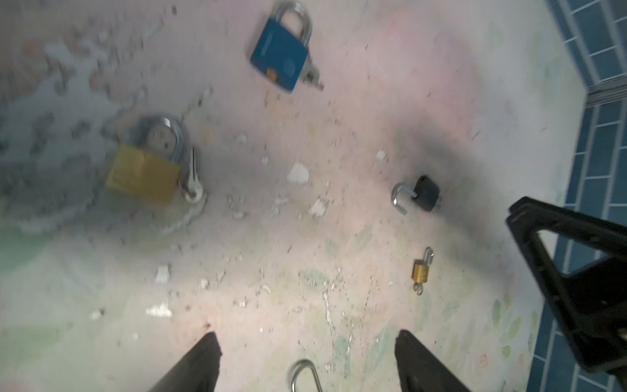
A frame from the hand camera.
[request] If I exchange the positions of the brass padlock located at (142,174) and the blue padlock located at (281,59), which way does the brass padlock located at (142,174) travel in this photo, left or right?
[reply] right
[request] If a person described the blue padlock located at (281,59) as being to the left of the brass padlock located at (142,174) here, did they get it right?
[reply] no
